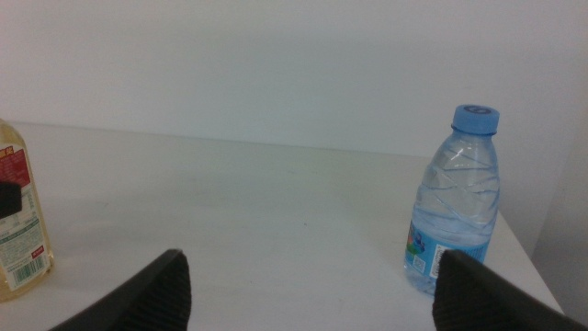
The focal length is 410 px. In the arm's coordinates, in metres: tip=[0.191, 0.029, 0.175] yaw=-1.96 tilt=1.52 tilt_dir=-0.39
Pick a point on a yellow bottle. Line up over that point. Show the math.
Yellow bottle: pixel (18, 221)
Where the gripper would land: below the picture
Error right in the picture ~ -0.219 m
Error up in the picture ~ 0.185 m
Picture right, in the arm's axes = (cos(yaw), sin(yaw)) = (cos(-1.96), sin(-1.96)) = (-0.379, -0.925)
Picture up, in the arm's axes = (-sin(yaw), cos(yaw)) = (0.925, -0.379)
Move = error right * picture right + error up * picture up = -0.219 * (-0.379, -0.925) + 0.185 * (0.925, -0.379) = (0.254, 0.132) m
Goal = tip + move = (0.191, 0.029) + (0.254, 0.132) = (0.445, 0.161) m
Distance to move = sqrt(0.254**2 + 0.132**2) = 0.286 m
Lined up to begin with (within 0.02 m)? 0.286 >= 0.02, so no
